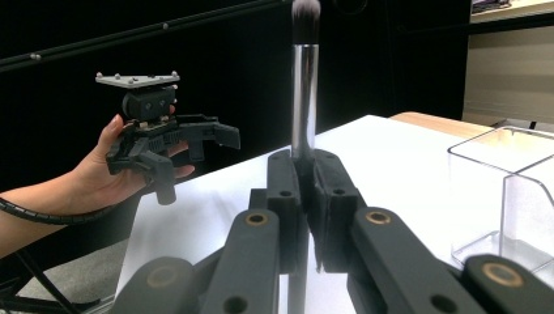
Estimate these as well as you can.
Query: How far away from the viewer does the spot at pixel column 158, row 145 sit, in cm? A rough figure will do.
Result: 33
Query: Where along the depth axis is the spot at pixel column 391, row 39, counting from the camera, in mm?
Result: 1338
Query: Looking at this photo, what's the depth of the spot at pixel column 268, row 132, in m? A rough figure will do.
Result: 1.35
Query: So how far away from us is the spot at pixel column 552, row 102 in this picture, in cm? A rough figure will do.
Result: 118
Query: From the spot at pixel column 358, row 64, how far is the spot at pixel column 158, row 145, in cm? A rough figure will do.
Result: 131
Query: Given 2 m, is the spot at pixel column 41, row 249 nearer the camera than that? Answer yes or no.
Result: yes
